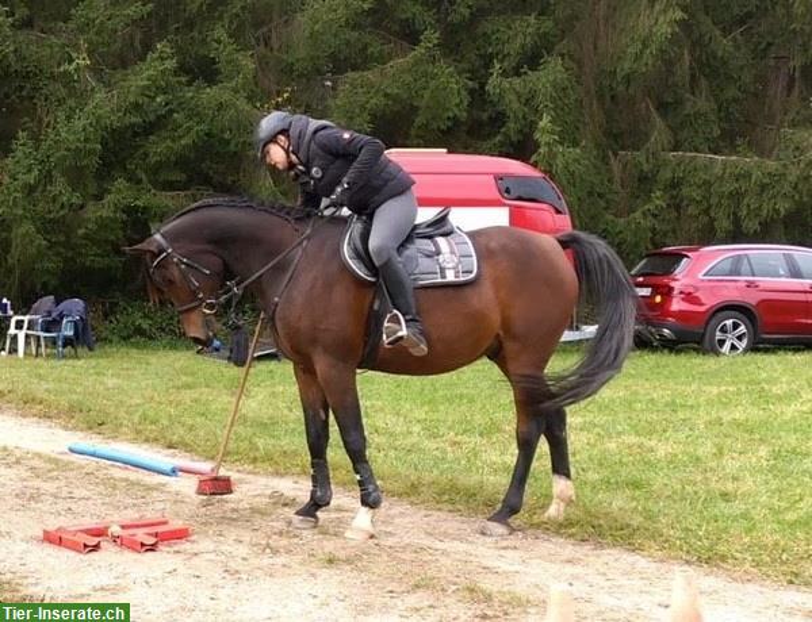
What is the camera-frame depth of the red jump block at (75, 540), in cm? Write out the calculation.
Edges: (43, 530), (99, 548)
True size across the view ≈ 34.0 cm
Size in pixels = √((99 - 43)² + (548 - 530)²) = 59 px
Focal length ≈ 1100 px
Depth = focal length · true size / size in pixels = 1100 · 34.0 / 59 = 633.9 cm
